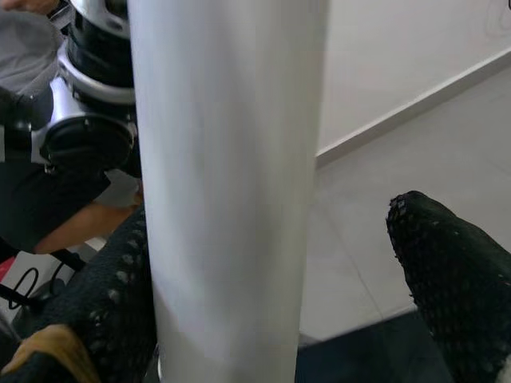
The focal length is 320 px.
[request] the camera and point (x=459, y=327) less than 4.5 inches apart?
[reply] yes
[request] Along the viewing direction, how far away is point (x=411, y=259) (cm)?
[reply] Somewhere near 8.3 centimeters.
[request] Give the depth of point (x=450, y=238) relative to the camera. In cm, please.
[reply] I'd estimate 7.2 centimeters.
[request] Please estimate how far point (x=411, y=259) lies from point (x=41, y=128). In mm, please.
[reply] approx 231 millimeters
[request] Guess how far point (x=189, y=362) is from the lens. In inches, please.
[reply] I'd estimate 2.6 inches.
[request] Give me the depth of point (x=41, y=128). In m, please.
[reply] 0.214 meters from the camera.
